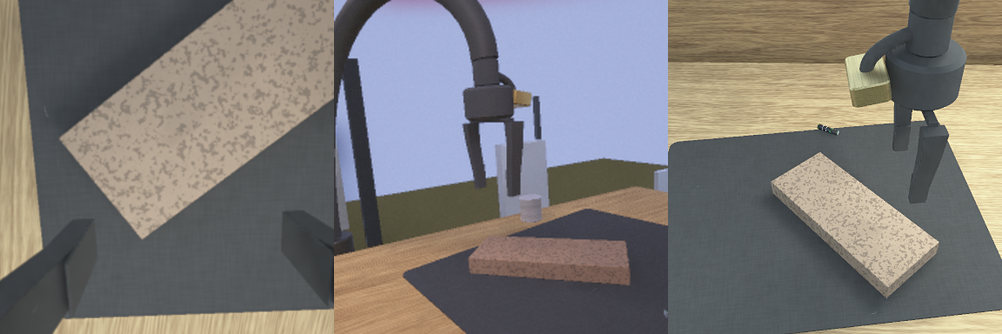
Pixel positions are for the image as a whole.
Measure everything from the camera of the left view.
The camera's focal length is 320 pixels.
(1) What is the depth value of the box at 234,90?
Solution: Around 24.2cm
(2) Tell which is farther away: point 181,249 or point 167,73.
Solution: Point 181,249
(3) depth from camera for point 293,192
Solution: Around 28.6cm
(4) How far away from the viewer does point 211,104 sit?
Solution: Around 24.3cm
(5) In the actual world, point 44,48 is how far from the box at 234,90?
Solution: Around 16.0cm
